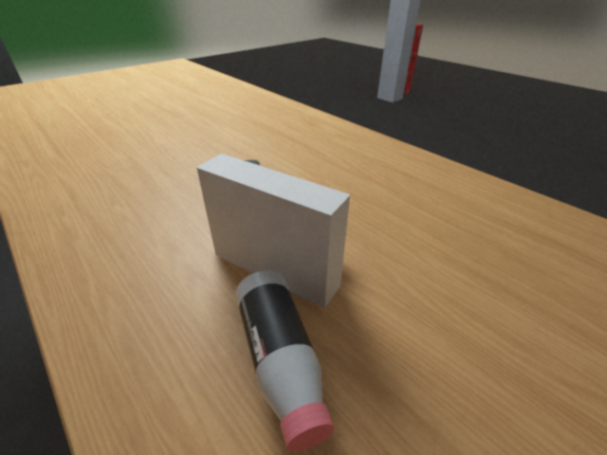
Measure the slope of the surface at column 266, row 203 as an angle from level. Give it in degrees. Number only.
90

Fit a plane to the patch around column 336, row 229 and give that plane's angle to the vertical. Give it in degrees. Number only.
0

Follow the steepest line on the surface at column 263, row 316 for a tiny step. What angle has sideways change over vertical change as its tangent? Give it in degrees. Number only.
70

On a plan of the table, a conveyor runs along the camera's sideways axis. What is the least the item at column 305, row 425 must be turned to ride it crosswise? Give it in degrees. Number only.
20

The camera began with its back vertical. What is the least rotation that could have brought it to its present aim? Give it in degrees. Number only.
38

